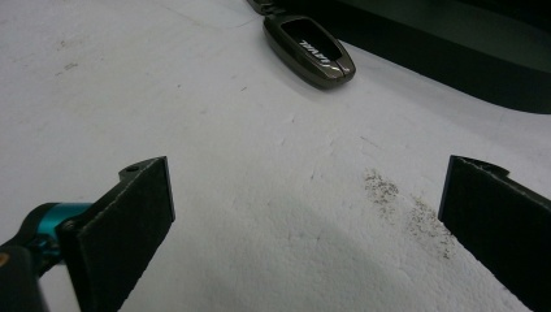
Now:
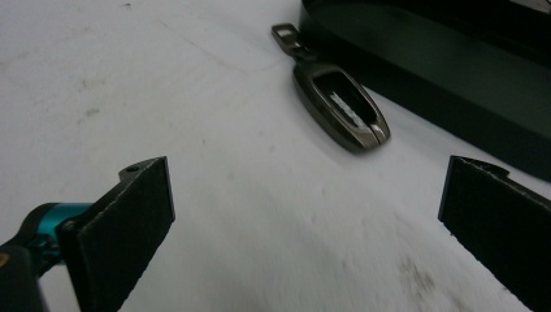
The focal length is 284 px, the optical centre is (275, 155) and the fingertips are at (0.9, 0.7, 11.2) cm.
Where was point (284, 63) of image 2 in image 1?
[256, 21]
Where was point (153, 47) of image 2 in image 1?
[131, 12]
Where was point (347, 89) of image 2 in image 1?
[315, 35]
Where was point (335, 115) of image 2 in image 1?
[304, 55]
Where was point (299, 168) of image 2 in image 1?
[270, 103]
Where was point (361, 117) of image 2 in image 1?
[328, 57]
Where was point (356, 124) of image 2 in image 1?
[324, 62]
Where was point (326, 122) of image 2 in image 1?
[296, 63]
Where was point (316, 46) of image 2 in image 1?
[285, 3]
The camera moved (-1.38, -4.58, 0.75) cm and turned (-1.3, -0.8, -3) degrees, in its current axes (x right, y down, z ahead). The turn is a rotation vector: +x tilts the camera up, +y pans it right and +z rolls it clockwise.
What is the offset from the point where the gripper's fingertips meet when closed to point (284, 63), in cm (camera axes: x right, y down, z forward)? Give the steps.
Match in image 1: (256, 21)
Lens distortion: small
Without the rotation = (256, 21) rotated by (1.3, 0.8, 3) degrees = (267, 12)
Disparity in y = 12 − 63 = -51 px
Pixels from centre = 12 − 155 = -143 px
Depth = (focal length × move down − pixels from centre × move ahead) / disparity = (284 × (-4.58) − (-143) × 0.75) / (-51) = (-1300.72 − (-107.25)) / (-51) = -1193.47 / (-51) = 23.4 cm
Right of the camera = (x − centre x) × depth / focal length = (284 − 275) × 23.4 / 284 = 0.7 cm
Down from the camera = (y − centre y) × depth / focal length = (63 − 155) × 23.4 / 284 = -7.6 cm
Offset = (right, down, depth) − fingertips = (0.7, -7.6, 23.4) − (0.9, 0.7, 11.2) = (-0.2, -8.3, 12.2) cm
If I closed now, would that point be between the fingertips? no
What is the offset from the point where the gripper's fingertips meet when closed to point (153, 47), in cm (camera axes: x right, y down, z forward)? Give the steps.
Match in image 1: (131, 12)
Lens distortion: small
Without the rotation = (131, 12) rotated by (1.3, 0.8, 3) degrees = (142, -2)
Disparity in y = -2 − 47 = -49 px
Pixels from centre = -2 − 155 = -157 px
Depth = (focal length × move down − pixels from centre × move ahead) / disparity = (284 × (-4.58) − (-157) × 0.75) / (-49) = (-1300.72 − (-117.75)) / (-49) = -1182.97 / (-49) = 24.1 cm
Right of the camera = (x − centre x) × depth / focal length = (153 − 275) × 24.1 / 284 = -10.4 cm
Down from the camera = (y − centre y) × depth / focal length = (47 − 155) × 24.1 / 284 = -9.2 cm
Offset = (right, down, depth) − fingertips = (-10.4, -9.2, 24.1) − (0.9, 0.7, 11.2) = (-11.3, -9.9, 12.9) cm
If I closed now, would that point be between the fingertips? no
